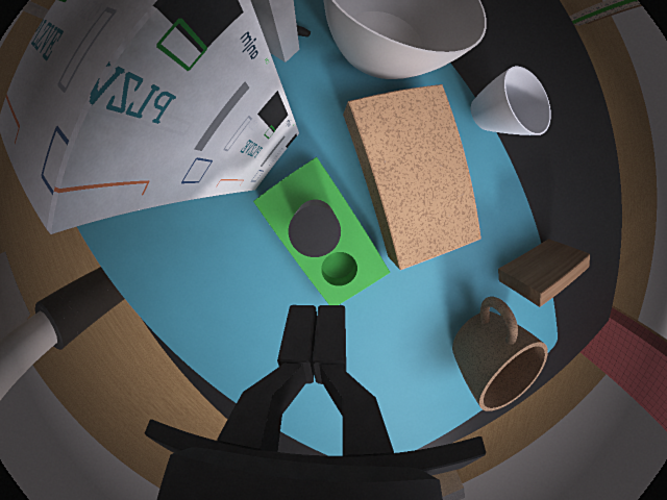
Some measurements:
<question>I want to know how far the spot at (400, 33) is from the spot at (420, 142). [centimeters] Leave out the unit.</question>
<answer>11.6</answer>
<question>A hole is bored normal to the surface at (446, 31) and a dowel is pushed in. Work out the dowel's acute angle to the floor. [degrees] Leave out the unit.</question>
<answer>13</answer>
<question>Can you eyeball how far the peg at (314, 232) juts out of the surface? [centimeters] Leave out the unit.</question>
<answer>4.8</answer>
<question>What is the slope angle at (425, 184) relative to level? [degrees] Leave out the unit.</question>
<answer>0</answer>
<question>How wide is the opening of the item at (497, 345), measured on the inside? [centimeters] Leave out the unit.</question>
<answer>7.9</answer>
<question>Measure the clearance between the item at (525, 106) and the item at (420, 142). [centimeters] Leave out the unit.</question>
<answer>3.7</answer>
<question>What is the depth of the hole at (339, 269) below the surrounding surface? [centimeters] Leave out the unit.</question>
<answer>1.6</answer>
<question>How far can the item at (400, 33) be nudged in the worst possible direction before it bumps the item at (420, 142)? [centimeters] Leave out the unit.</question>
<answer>1.0</answer>
